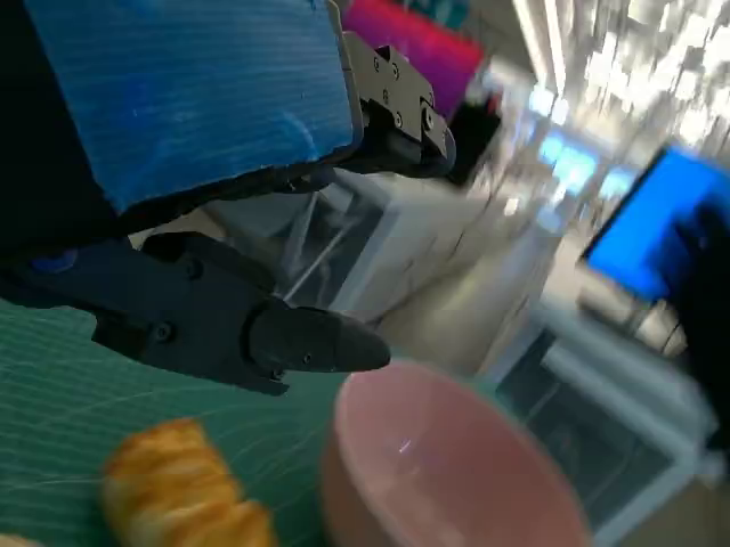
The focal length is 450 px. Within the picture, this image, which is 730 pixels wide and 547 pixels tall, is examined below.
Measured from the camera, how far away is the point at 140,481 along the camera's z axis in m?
0.238

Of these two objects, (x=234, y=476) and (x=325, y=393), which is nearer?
(x=234, y=476)

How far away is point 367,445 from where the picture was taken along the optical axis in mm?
353

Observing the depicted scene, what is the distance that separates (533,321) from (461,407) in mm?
821

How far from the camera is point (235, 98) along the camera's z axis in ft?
0.197

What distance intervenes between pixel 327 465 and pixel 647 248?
1043mm

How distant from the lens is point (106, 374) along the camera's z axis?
330 millimetres

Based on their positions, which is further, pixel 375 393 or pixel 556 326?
pixel 556 326

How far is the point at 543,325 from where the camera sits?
3.646ft

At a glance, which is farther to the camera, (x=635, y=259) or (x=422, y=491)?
(x=635, y=259)

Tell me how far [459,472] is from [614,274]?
2.925ft

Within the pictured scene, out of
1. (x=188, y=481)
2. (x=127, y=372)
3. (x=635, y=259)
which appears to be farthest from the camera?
(x=635, y=259)

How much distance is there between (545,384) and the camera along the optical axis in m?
1.119

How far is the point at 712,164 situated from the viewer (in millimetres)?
963

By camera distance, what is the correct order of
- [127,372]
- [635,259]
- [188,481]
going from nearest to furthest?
[188,481], [127,372], [635,259]

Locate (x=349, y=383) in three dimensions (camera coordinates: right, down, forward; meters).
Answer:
(-0.009, 0.072, 0.303)

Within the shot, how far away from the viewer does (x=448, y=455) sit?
1.248 feet

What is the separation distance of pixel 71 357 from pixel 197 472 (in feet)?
0.492

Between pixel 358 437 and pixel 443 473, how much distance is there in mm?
92

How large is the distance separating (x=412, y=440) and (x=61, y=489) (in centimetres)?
25.0

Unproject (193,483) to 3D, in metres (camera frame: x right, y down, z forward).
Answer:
(-0.094, 0.115, 0.246)

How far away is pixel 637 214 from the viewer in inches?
41.02

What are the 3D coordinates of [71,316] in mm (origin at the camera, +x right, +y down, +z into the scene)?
(-236, 32, 358)
